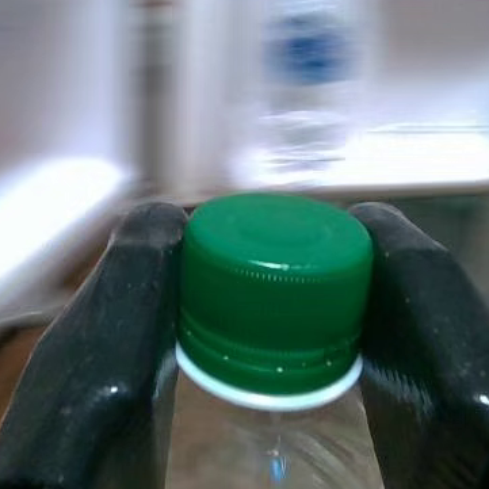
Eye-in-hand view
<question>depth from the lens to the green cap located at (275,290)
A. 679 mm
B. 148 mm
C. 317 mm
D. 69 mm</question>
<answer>D</answer>
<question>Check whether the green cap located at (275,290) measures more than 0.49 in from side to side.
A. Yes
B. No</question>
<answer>A</answer>
